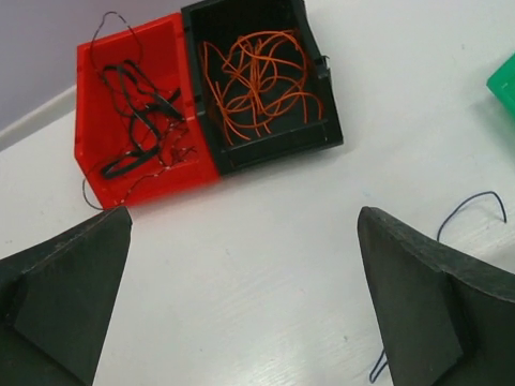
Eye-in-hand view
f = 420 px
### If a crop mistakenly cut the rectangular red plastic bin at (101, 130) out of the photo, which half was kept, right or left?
Right.

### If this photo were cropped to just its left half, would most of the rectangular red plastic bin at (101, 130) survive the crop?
Yes.

